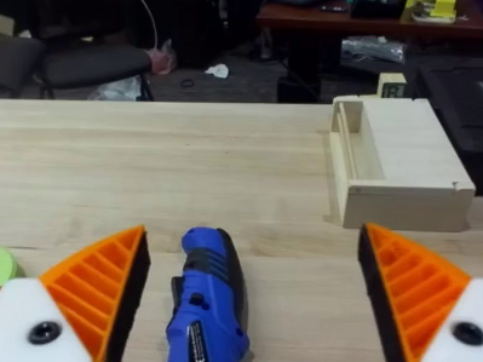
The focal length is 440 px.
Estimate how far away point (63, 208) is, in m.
0.461
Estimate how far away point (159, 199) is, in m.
0.472
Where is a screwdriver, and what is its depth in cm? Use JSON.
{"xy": [205, 317], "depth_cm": 30.0}
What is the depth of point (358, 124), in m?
0.541
